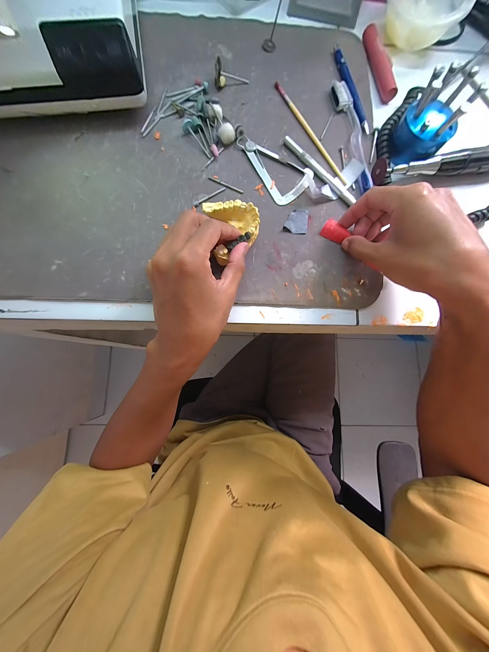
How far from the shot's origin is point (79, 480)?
0.235 meters

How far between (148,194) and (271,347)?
34.7 cm

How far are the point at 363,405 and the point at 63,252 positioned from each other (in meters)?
1.141

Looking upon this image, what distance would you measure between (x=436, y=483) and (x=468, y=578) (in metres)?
0.077

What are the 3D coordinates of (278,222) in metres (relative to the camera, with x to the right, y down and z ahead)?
(0.040, -0.120, 0.249)

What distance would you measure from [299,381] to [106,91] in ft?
1.589

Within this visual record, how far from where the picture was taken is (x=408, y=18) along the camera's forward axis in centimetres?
26.7

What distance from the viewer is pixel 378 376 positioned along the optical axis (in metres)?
0.980

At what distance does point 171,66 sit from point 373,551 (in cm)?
61.3

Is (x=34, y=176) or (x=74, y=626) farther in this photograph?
(x=34, y=176)

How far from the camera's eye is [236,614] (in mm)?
138

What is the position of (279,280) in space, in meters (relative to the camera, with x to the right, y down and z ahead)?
(0.039, -0.051, 0.240)

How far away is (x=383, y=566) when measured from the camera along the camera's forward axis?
21.0 cm

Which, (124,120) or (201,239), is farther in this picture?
(124,120)

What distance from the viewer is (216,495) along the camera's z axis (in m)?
0.221

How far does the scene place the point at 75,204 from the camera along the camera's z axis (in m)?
0.240

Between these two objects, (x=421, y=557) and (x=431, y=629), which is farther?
(x=421, y=557)

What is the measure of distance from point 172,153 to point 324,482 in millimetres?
551

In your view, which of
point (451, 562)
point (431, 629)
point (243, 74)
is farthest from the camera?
point (243, 74)

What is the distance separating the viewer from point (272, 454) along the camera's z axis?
1.252ft

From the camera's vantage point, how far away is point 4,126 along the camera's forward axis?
0.243 m

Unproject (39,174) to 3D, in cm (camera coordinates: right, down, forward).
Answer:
(-23.1, -17.1, 24.2)

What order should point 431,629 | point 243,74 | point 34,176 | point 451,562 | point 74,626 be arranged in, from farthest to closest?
point 243,74
point 34,176
point 451,562
point 431,629
point 74,626
